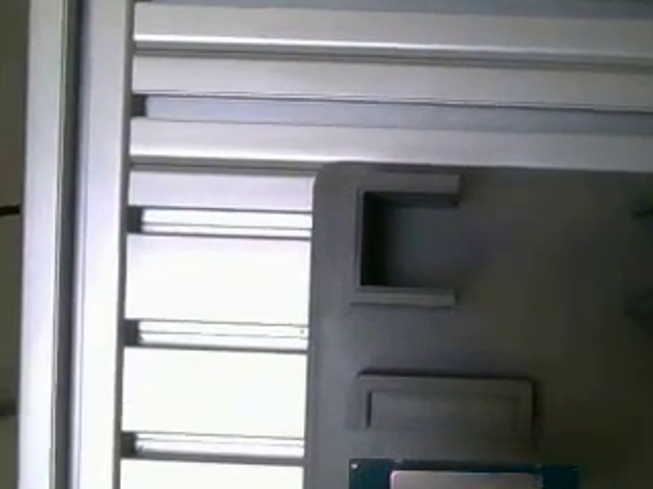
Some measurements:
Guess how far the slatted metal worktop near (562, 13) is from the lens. 28.1 cm
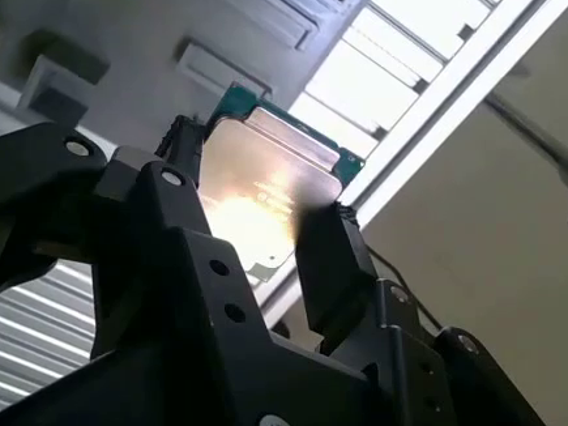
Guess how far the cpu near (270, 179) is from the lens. 14.1 cm
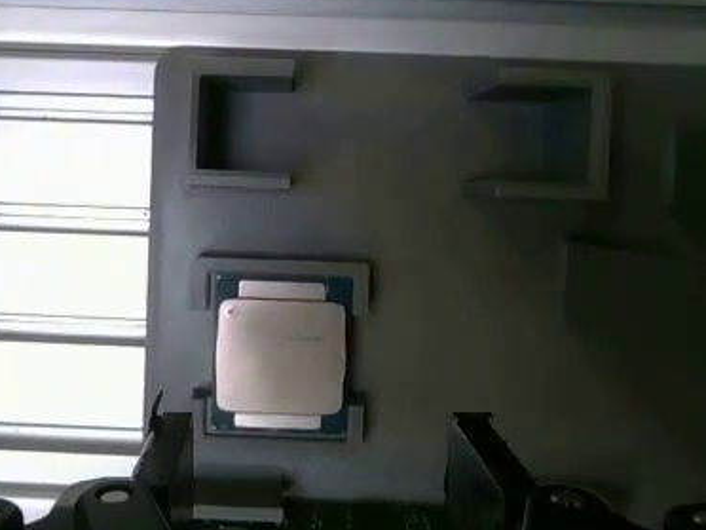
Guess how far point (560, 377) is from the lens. 27.4 cm
